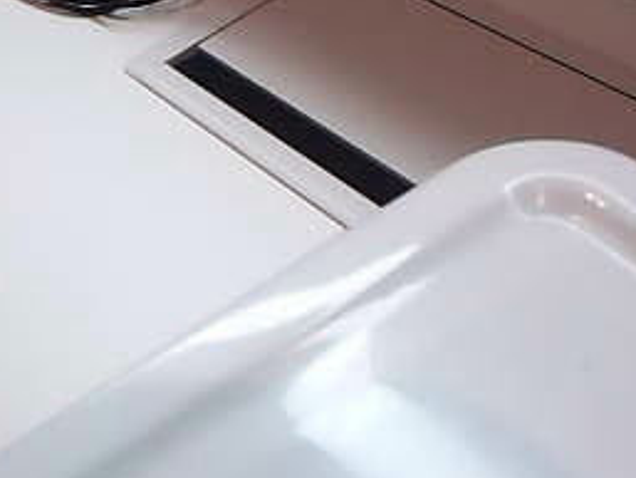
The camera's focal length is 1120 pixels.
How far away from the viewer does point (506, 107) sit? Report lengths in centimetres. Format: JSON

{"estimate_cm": 40.5}

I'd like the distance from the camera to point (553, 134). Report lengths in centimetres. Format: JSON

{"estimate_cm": 39.3}

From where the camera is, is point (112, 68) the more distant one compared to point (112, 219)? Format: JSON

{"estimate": true}

